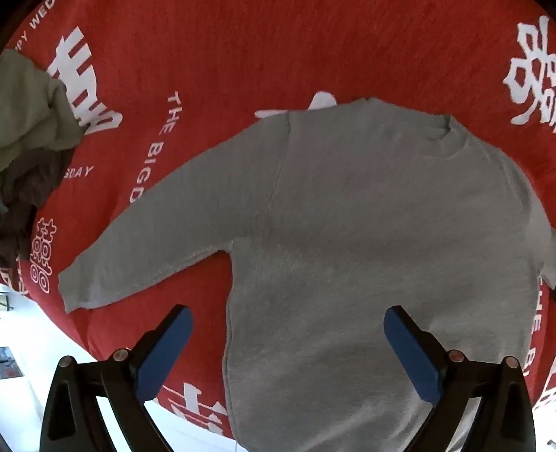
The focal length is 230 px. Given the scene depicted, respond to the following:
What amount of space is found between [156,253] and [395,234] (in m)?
0.28

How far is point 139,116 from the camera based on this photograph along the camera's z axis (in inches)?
14.49

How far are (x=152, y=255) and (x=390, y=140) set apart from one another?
1.062ft

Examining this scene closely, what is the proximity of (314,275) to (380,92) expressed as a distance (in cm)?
25.0

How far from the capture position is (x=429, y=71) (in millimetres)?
187

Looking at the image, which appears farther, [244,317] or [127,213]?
[127,213]

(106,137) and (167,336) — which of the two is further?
(106,137)

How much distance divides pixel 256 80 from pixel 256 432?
44.9 cm

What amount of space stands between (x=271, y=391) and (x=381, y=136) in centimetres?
30.5

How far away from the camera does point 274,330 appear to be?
0.668 ft

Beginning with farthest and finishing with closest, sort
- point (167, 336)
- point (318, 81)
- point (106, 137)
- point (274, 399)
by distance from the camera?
point (106, 137), point (318, 81), point (274, 399), point (167, 336)

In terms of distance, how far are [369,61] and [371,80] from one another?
3.0 centimetres

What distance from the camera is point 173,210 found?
0.27 meters

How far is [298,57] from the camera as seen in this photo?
22.9 cm

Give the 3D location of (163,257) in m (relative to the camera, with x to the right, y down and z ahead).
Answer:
(-0.142, 0.037, 0.257)

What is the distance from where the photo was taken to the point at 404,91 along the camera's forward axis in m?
0.23

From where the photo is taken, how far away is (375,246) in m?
0.20

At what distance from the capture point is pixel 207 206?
26.2cm

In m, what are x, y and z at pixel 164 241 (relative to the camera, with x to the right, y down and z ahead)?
(-0.144, 0.018, 0.263)

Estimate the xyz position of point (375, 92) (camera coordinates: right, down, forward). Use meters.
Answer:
(0.127, -0.181, 0.248)

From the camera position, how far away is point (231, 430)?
0.20 meters

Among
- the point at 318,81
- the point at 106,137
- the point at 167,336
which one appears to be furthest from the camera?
the point at 106,137
